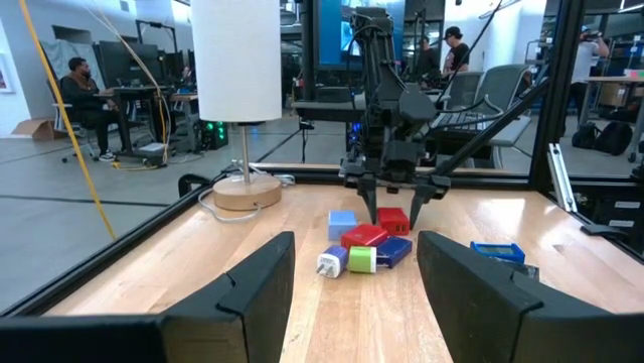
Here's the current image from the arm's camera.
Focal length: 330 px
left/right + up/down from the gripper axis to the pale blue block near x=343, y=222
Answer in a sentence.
Go 18 mm right and 174 mm down.

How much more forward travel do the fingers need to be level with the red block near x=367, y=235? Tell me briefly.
About 317 mm.

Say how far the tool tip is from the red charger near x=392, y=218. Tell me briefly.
Close to 441 mm.

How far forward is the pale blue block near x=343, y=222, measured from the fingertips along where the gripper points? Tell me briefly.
365 mm or so.

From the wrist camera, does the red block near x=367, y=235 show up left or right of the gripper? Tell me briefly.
Looks like right.

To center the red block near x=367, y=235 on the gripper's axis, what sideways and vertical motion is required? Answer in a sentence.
Move the gripper 50 mm right and 171 mm down.

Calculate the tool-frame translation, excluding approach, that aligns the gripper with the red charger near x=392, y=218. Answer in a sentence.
Go 101 mm right and 180 mm down.

